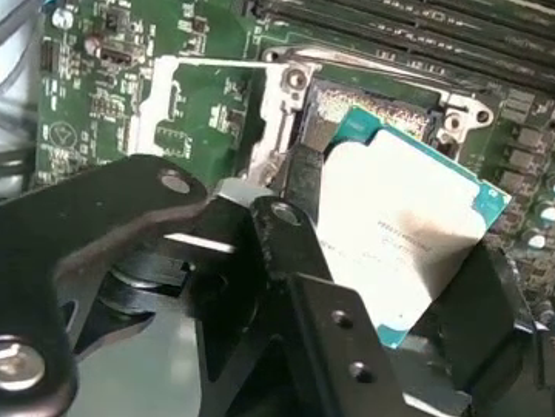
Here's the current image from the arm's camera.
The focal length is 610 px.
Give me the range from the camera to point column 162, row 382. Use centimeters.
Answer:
25.2 cm
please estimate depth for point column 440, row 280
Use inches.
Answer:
5.8 in
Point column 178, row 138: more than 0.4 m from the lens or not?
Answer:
No
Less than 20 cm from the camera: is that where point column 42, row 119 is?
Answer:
No
